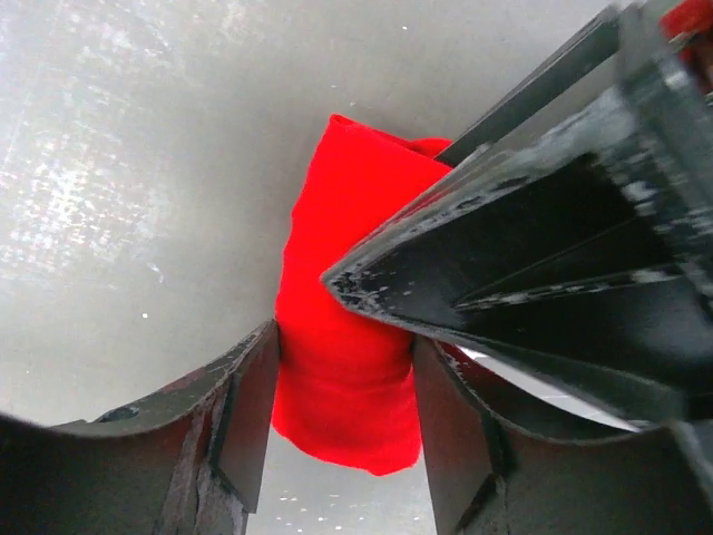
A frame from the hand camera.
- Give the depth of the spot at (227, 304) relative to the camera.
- approx. 152 millimeters
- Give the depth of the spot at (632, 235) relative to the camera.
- approx. 64 millimeters
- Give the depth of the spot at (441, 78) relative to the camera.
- approx. 144 millimeters
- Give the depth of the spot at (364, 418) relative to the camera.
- approx. 139 millimeters
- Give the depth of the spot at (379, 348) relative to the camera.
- approx. 129 millimeters
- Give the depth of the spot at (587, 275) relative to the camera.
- approx. 73 millimeters
